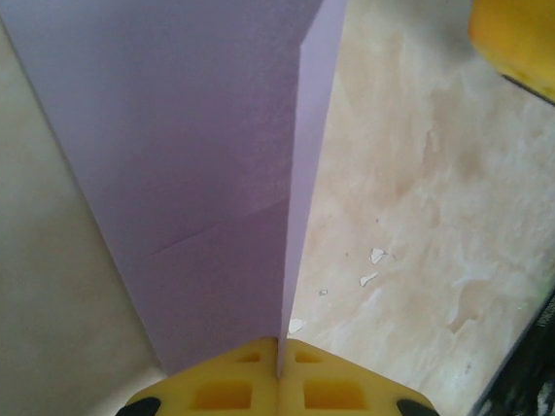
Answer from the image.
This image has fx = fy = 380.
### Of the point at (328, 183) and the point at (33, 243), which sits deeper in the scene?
the point at (328, 183)

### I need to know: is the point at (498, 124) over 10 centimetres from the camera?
yes

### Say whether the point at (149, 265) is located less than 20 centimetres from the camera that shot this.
yes

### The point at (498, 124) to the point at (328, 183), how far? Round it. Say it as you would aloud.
fourteen centimetres

